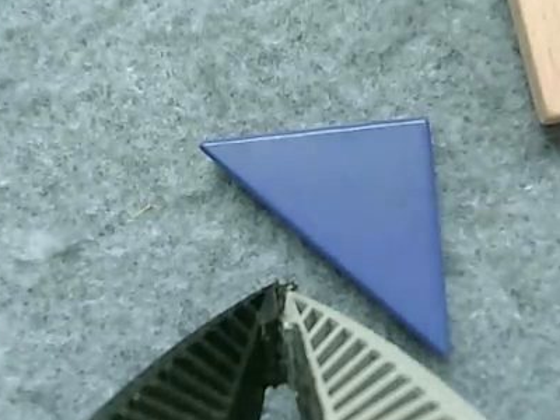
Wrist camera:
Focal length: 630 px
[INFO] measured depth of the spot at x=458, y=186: 0.127 metres.
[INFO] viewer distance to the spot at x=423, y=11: 0.131 metres.
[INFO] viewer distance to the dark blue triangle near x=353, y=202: 0.122 metres.
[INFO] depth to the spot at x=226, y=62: 0.140 metres.
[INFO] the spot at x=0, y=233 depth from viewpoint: 0.149 metres.
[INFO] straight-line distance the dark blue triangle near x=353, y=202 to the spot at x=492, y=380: 0.044 metres.
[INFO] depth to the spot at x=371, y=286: 0.120 metres.
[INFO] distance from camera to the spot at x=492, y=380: 0.121 metres.
